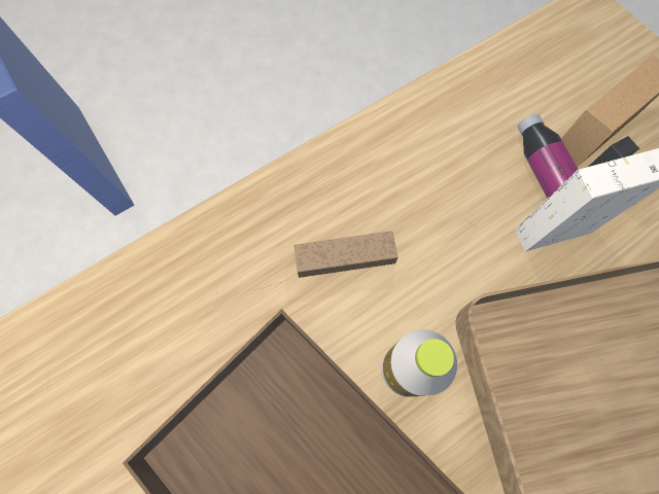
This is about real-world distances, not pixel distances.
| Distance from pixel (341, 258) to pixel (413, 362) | 17 centimetres |
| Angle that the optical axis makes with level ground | 71 deg |
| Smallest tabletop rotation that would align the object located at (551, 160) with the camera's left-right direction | 73 deg |
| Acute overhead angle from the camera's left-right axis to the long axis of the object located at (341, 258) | 8 deg |
